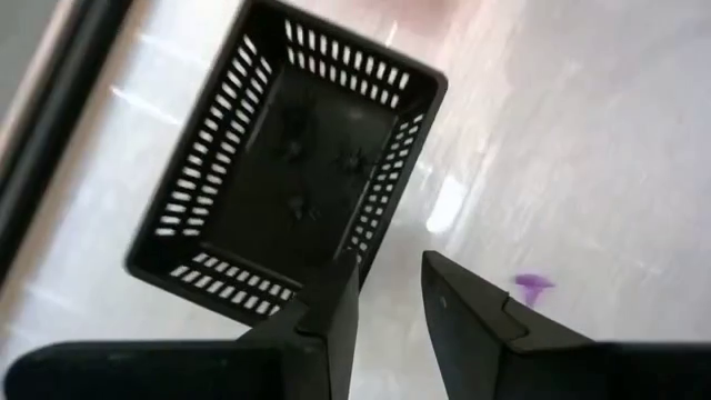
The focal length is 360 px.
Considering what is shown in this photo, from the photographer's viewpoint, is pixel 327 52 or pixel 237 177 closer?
pixel 327 52

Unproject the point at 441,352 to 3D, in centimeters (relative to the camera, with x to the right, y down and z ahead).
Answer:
(2.0, 3.6, 8.8)

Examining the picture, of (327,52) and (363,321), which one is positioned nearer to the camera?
(327,52)

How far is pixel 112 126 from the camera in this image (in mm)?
230

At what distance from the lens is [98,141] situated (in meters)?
0.230

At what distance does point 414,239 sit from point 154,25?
22.0cm

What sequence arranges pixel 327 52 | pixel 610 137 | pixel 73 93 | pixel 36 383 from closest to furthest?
1. pixel 36 383
2. pixel 327 52
3. pixel 73 93
4. pixel 610 137

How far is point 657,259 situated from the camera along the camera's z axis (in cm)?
24.1

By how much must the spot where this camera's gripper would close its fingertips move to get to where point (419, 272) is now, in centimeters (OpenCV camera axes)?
(3.0, 2.6, 12.6)

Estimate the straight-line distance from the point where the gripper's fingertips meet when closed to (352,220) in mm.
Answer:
120

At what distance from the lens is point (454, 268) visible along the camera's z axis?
9.1cm

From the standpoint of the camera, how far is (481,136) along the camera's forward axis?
0.784 feet

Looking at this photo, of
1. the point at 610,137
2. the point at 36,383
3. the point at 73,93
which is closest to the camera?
the point at 36,383

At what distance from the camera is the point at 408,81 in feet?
0.642

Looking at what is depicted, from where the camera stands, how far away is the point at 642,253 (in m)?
0.241

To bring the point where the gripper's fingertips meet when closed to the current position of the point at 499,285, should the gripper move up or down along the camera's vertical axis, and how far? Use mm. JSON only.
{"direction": "down", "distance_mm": 35}

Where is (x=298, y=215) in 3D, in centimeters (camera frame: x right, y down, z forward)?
(-3.8, 0.7, 22.8)

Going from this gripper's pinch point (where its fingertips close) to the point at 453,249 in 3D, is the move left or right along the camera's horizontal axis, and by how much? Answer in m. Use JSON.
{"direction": "right", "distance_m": 0.052}

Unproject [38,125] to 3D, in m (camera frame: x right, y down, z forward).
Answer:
(-0.194, -0.048, 0.215)

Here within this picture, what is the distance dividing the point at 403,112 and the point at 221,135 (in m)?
0.109

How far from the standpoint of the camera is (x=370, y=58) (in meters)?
0.193

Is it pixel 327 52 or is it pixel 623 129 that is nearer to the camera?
pixel 327 52

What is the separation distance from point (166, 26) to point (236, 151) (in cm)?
9.9

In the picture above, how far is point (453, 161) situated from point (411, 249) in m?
0.064

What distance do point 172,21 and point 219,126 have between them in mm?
96

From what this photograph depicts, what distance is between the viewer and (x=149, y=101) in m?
0.231

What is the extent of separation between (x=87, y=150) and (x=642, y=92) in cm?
37.2
